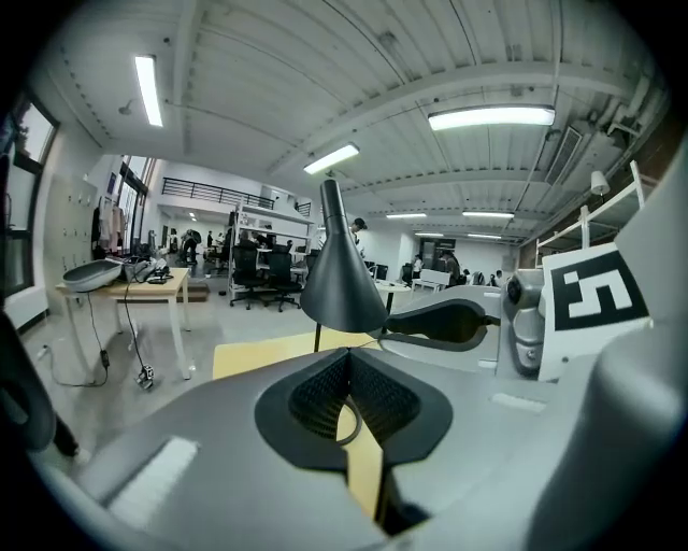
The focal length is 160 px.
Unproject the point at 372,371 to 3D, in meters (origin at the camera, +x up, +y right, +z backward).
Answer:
(-0.055, 0.011, -0.078)

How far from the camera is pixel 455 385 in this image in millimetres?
55

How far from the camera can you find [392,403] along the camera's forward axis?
0.209 ft

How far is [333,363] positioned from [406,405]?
0.154 ft

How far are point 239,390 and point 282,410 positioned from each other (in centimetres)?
2.3

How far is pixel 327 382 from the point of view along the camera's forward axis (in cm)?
8.0

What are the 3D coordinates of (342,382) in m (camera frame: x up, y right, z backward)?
(-0.073, -0.006, -0.092)

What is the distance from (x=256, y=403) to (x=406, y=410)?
6.2 cm

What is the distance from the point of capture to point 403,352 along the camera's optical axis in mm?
124

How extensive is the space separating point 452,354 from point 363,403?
0.071m

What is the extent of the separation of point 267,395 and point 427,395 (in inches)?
2.58

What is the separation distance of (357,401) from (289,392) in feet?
0.186

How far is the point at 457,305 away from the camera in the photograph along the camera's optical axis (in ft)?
0.456

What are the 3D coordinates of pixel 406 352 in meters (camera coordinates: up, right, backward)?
(-0.069, 0.045, -0.122)

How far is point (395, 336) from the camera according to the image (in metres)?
0.140

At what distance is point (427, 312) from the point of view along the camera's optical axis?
15.4cm

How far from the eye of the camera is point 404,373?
0.231ft

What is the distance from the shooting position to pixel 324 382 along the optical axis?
0.077 metres
